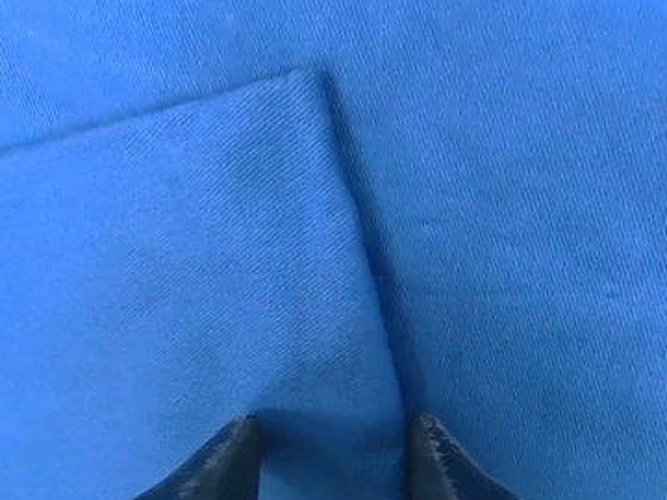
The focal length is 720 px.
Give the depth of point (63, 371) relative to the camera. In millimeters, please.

163 mm

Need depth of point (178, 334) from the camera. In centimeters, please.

15.3 cm

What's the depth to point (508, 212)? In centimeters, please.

13.1 cm

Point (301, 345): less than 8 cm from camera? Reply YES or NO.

NO

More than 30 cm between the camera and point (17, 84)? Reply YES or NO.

NO

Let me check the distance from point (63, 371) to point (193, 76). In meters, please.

0.072 m

